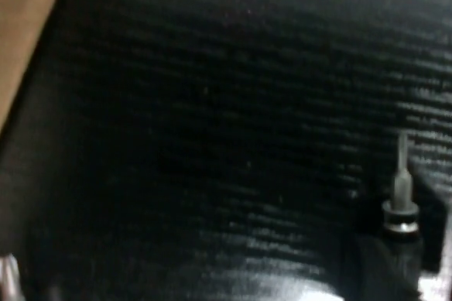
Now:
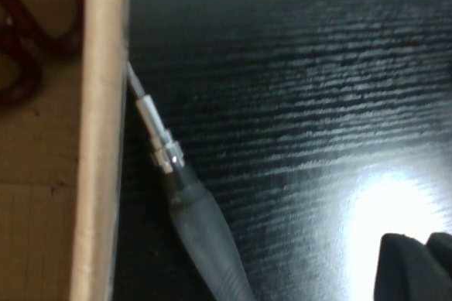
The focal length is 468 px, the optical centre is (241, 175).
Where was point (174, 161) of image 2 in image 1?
out of view
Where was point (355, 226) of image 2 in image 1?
out of view
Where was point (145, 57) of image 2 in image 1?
[62, 243]
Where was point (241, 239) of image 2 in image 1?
out of view
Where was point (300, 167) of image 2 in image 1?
out of view
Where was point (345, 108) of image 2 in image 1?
out of view
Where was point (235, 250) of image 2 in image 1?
out of view
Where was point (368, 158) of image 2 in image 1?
out of view
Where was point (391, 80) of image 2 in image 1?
out of view
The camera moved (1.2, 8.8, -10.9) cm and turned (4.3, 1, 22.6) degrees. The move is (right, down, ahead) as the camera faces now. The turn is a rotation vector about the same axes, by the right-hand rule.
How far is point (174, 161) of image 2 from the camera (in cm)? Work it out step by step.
In image 1: out of view, so can't triangulate
Depth ≈ 20.7 cm
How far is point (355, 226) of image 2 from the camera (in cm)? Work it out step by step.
In image 1: out of view, so can't triangulate
Depth ≈ 24.5 cm
